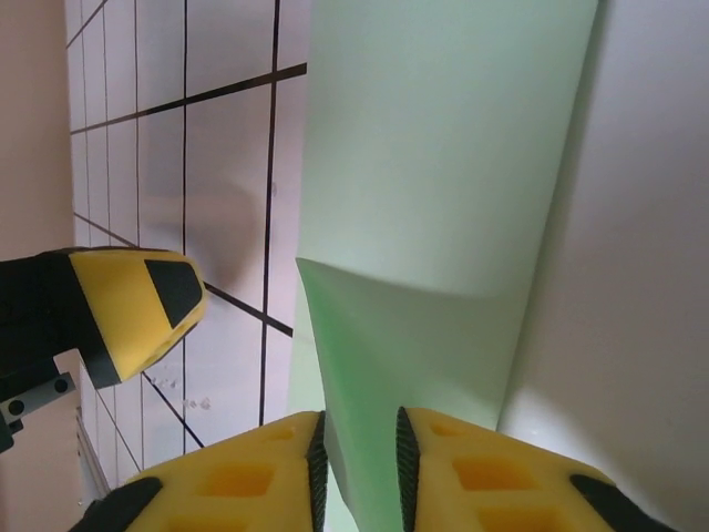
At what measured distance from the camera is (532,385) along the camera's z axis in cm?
9.9

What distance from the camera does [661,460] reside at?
8.1 cm

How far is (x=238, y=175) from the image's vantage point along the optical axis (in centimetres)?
20.3

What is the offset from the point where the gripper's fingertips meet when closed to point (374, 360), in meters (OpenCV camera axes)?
(0.004, -0.008, 0.036)

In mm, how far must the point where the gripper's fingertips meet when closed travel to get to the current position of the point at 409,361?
33

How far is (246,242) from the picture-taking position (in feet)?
0.66

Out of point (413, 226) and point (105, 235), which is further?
point (105, 235)

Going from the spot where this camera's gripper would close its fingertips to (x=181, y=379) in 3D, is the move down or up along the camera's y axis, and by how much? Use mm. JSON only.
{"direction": "down", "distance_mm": 36}

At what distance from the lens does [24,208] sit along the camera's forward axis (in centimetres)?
55.9

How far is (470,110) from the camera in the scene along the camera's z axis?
107mm

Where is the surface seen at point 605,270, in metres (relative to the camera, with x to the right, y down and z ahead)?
(0.050, 0.000, 0.086)

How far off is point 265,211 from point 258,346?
6.1cm

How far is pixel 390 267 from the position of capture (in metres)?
0.13

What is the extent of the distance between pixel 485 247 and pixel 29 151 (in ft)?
2.12

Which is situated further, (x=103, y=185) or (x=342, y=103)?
(x=103, y=185)

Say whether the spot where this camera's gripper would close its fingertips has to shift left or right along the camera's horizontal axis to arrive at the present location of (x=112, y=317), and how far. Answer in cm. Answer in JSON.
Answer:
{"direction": "left", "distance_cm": 10.1}

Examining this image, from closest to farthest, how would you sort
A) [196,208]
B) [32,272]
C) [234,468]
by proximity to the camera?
[234,468] → [32,272] → [196,208]

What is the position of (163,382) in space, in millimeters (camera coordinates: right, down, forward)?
(-137, 81, 313)

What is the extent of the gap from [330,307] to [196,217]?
136 mm

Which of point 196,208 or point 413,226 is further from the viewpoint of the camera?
point 196,208

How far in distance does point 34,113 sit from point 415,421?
0.67m

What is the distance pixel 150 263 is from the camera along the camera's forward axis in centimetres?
17.1

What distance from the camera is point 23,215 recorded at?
560 mm

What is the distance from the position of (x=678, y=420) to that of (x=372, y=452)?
7.2 cm

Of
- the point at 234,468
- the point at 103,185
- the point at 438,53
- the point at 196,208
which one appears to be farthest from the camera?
the point at 103,185

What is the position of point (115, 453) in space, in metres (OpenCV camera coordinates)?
(-0.255, 0.196, 0.464)
